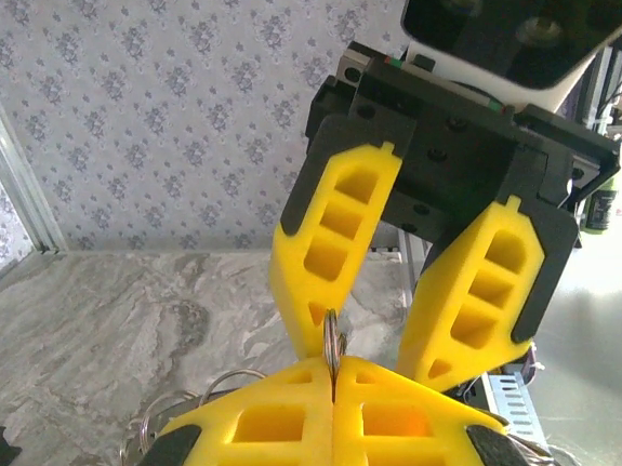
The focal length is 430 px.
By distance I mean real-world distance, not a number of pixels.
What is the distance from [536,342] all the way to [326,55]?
1.683 feet

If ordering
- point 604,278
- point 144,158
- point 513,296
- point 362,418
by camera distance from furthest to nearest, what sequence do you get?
point 144,158 > point 604,278 > point 513,296 > point 362,418

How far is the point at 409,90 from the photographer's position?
12.7 cm

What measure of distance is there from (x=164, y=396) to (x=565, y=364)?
0.480 meters

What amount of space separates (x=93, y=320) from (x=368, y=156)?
0.658m

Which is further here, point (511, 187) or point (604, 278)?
point (604, 278)

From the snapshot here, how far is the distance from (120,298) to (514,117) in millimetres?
688

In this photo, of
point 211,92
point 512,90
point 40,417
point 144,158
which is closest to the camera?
point 512,90

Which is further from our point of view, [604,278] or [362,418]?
[604,278]

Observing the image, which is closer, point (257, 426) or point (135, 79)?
point (257, 426)

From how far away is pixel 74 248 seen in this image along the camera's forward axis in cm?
93.1

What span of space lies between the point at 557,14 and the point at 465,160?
0.053 meters

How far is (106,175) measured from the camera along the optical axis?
826 millimetres

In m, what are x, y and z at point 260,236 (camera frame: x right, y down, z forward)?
(-0.101, 0.006, 0.858)

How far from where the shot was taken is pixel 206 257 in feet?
2.538

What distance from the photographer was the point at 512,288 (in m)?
0.115

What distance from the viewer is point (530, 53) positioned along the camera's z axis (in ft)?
0.343

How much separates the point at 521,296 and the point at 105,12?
764mm

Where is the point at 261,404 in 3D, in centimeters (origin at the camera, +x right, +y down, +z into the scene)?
(-0.8, 2.9, 7.2)

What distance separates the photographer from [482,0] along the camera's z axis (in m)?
0.096

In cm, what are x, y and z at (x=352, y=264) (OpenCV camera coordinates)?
(1.1, 0.8, 11.5)

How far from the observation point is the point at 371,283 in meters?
0.670

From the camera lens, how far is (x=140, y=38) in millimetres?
681
